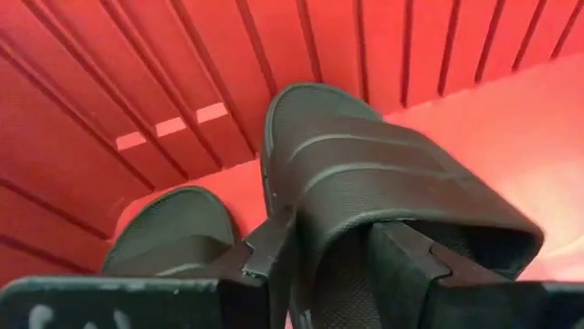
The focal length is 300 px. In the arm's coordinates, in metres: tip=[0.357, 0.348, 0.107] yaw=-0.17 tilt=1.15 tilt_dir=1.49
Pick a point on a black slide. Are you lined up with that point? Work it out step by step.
Black slide: at (383, 183)
Spot straight below the gripper: (321, 218)
Offset right in the picture: about 0.023 m
Offset up in the picture: about 0.003 m
Picture right, in the arm's axes = (cos(yaw), sin(yaw)) = (cos(-0.17), sin(-0.17)) = (0.986, -0.169)
Picture up, in the arm's axes = (-sin(yaw), cos(yaw)) = (0.169, 0.986)
Move = offset right * picture right + offset up * picture up = 0.023 * (0.986, -0.169) + 0.003 * (0.169, 0.986) = (0.023, -0.001) m
New position = tip + move = (0.357, 0.348) + (0.023, -0.001) = (0.380, 0.347) m
Distance to move = sqrt(0.023^2 + (-0.001)^2) = 0.023 m
Lined up (within 0.02 m)? 0.023 >= 0.02, so no
